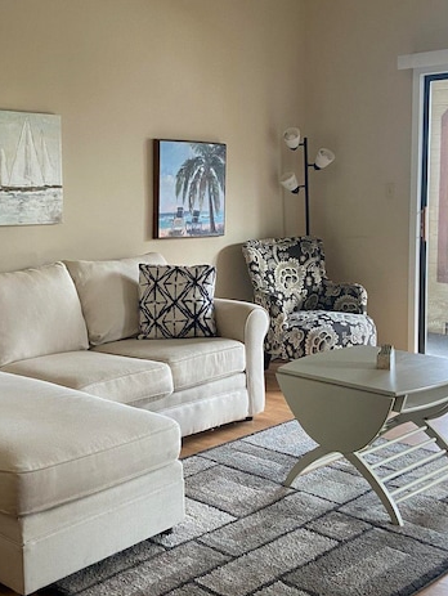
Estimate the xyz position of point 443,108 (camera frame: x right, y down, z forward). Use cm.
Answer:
(147, -127, 550)

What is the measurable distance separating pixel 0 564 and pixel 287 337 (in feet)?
9.22

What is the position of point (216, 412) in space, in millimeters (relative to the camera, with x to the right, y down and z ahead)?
(-38, 585, 4194)

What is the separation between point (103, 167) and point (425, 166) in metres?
2.24

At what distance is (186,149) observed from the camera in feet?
16.7

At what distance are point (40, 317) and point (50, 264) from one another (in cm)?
42

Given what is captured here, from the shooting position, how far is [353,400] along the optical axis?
3145mm

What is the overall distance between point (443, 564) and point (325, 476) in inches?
32.8

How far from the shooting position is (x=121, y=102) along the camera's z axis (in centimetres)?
471

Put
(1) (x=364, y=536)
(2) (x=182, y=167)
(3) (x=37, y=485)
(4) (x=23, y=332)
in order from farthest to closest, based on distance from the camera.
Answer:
1. (2) (x=182, y=167)
2. (4) (x=23, y=332)
3. (1) (x=364, y=536)
4. (3) (x=37, y=485)

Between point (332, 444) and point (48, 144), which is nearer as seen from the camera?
point (332, 444)

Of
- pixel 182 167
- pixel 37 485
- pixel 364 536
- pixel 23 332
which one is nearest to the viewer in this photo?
pixel 37 485

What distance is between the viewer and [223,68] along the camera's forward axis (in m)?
5.36

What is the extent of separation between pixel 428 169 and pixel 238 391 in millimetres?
2241

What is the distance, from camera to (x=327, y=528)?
307 centimetres

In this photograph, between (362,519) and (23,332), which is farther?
(23,332)

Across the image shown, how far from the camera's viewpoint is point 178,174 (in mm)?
5082

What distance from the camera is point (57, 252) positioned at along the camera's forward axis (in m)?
4.48

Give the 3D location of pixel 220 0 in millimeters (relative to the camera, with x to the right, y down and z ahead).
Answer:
(-22, -1948, 5272)

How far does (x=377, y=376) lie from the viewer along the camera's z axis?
3.27 meters

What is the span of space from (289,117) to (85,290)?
242 cm

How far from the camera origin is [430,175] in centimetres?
556
